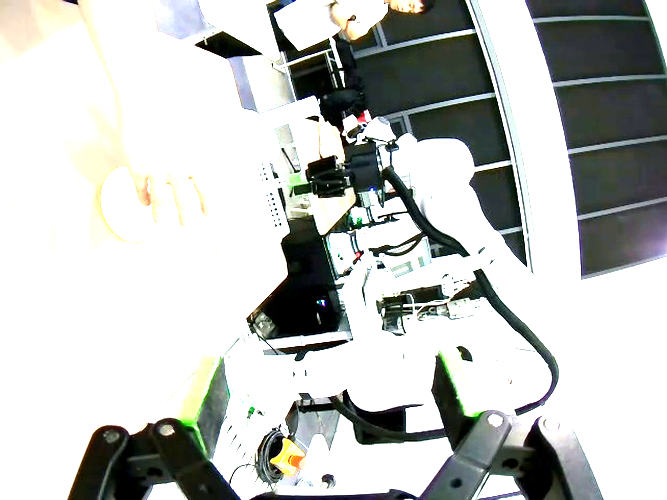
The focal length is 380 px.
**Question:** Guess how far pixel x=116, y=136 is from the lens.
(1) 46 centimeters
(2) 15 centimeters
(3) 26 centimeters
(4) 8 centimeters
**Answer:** 1

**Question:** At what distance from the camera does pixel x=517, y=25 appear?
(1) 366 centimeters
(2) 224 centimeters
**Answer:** 1

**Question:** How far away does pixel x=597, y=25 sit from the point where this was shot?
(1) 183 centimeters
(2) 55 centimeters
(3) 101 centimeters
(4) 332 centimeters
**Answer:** 4

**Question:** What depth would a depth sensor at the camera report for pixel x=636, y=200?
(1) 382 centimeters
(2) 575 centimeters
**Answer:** 1

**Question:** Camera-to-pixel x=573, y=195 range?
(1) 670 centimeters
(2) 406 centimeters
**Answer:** 2

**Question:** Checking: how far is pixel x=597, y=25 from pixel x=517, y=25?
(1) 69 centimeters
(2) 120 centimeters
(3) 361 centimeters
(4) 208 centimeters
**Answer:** 2

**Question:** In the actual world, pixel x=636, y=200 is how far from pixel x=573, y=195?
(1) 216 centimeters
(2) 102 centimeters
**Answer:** 2

